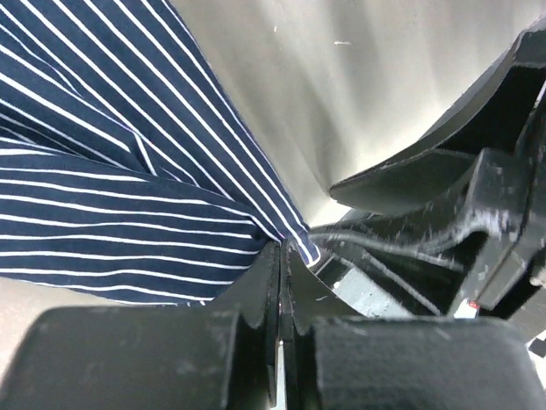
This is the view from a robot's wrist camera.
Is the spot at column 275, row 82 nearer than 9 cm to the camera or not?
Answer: no
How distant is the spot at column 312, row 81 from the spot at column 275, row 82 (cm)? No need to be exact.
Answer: 2
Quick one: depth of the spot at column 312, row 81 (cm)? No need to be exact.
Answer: 17
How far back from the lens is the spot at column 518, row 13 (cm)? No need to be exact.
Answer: 27
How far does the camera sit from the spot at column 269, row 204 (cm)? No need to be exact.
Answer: 17
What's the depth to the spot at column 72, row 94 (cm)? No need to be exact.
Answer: 12
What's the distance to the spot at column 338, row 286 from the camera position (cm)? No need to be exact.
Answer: 24
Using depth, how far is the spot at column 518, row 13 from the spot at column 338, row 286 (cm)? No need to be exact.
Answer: 26
